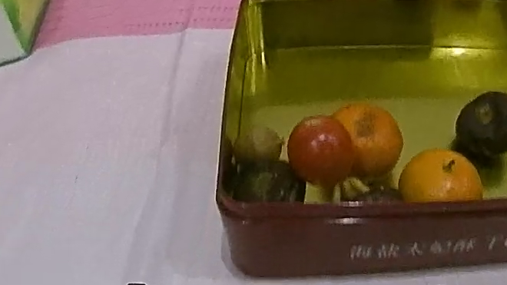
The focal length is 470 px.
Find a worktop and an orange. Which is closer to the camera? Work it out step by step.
Worktop: at (14, 187), depth ≈ 25.2 cm
Orange: at (371, 137), depth ≈ 22.1 cm
Depths: 22.1 < 25.2
Answer: orange
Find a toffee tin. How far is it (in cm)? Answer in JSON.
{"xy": [436, 244], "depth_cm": 18.9}
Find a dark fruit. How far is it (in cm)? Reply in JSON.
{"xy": [490, 125], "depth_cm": 23.5}
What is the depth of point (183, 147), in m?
0.266
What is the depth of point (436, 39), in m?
0.314
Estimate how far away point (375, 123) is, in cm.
22.5
